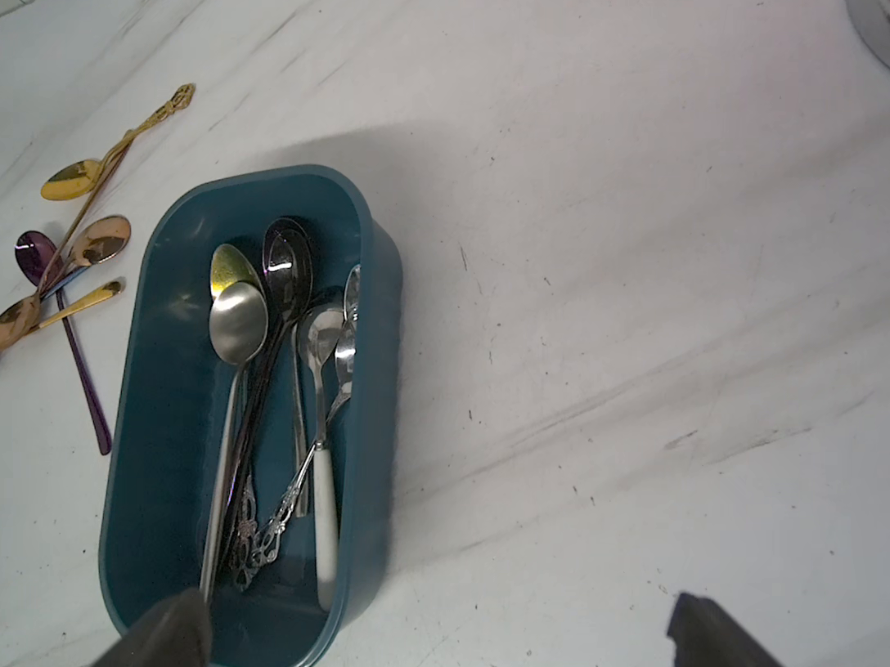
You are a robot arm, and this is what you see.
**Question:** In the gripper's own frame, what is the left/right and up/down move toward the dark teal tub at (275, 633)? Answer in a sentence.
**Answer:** To face the dark teal tub head-on, the hand should translate 8.9 cm to the left and 19.0 cm down.

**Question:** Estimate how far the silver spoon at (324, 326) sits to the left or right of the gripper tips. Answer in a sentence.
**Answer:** The left-right offset of the silver spoon at (324, 326) with respect to the end effector is 7.2 cm to the left.

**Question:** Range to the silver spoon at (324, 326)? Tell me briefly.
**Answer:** The depth of the silver spoon at (324, 326) is 34.5 cm.

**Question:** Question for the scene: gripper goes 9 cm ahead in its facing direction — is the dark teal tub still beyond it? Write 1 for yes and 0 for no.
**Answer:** 1

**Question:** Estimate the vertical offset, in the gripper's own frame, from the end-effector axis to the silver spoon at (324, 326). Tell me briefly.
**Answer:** It's 7.2 cm down.

